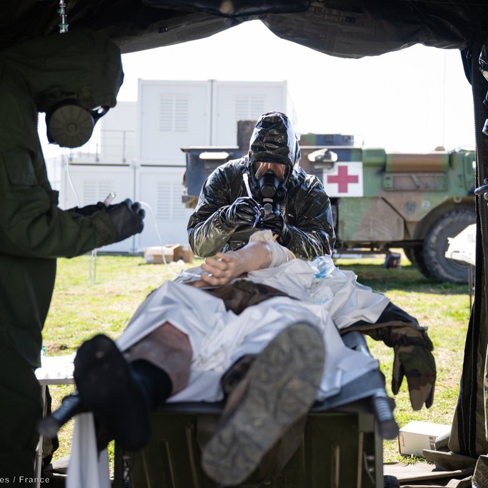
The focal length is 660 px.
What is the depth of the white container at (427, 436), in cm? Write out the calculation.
Edge pixels: (399, 432), (449, 432)
Real size: about 29.1 cm
Apparent size = 449 - 399 = 50 px
Distance = focal length * real size / apparent size = 660 * 29.1 / 50 = 384.1 cm
